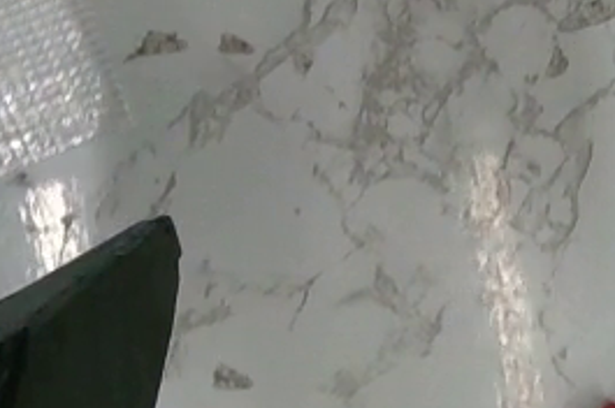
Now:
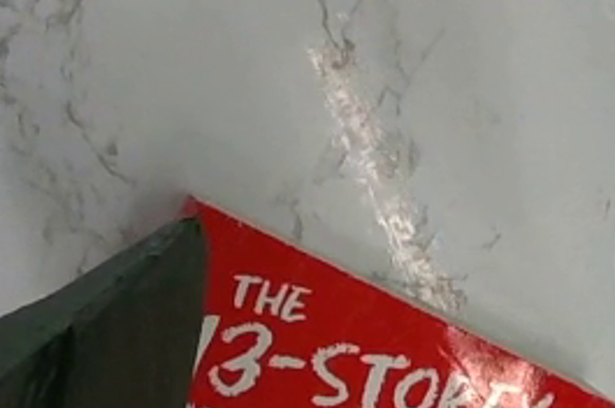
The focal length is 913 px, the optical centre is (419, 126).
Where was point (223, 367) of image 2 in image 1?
out of view
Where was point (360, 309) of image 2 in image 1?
out of view
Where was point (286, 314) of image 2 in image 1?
out of view
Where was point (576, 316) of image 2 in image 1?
out of view
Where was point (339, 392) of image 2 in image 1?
out of view
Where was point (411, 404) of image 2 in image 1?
out of view
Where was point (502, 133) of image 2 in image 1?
out of view
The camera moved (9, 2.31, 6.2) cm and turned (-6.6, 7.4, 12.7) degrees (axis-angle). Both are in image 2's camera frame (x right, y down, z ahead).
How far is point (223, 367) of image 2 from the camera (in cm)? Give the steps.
Match in image 1: out of view, so can't triangulate
Depth ≈ 21.1 cm
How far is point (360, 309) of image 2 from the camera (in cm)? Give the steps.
Match in image 1: out of view, so can't triangulate
Depth ≈ 22.2 cm
